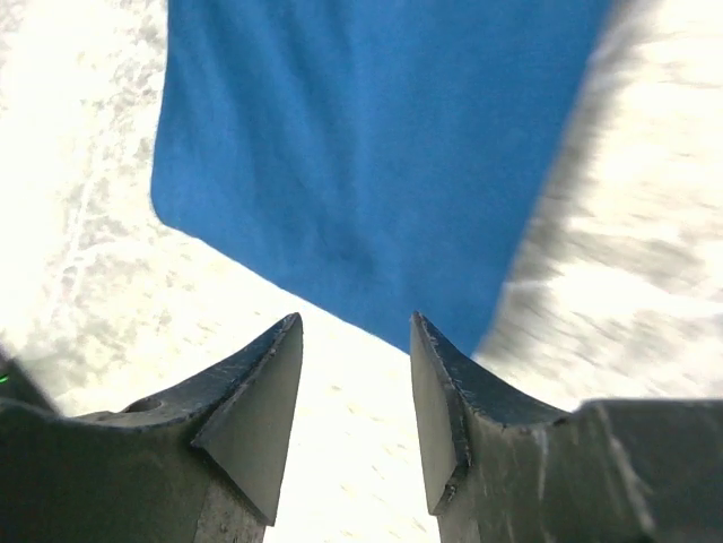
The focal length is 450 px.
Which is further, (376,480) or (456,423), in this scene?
(376,480)

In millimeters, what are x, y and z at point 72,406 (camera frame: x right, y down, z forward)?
(-364, 168, 537)

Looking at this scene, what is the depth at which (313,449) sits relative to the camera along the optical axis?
321 millimetres

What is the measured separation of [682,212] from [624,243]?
0.024m

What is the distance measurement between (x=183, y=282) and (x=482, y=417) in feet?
1.118

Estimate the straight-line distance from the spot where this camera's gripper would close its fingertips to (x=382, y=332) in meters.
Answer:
0.082

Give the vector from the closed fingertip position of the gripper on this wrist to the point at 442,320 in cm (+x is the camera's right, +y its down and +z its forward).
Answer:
(4.0, 0.6, 6.3)

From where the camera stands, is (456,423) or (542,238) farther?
(542,238)

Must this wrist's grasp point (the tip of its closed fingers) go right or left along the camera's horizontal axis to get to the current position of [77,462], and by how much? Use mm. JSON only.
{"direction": "left", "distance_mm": 24}

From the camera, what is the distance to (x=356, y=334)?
277 millimetres

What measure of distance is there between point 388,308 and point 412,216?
48mm

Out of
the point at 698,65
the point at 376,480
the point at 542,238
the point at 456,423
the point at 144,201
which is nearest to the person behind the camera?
the point at 456,423

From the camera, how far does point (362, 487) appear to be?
30.3cm

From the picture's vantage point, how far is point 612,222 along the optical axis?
0.621 feet

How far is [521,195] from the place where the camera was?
187 millimetres

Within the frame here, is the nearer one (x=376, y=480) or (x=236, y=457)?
(x=236, y=457)

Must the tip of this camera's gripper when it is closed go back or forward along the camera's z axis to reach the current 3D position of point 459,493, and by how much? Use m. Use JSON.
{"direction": "back", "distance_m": 0.079}

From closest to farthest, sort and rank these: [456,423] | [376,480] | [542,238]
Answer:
[456,423] → [542,238] → [376,480]

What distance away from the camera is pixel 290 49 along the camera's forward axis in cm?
24.5

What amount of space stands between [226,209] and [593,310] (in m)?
0.209

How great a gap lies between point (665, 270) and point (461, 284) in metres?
0.084

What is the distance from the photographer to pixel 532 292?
21.4cm

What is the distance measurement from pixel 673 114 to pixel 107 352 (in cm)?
50.7

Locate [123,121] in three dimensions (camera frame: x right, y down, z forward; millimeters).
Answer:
(-201, -120, 358)

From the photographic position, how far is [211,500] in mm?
70

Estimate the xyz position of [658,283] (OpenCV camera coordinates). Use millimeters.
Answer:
(121, 6, 186)

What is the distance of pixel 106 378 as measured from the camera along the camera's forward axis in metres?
0.472
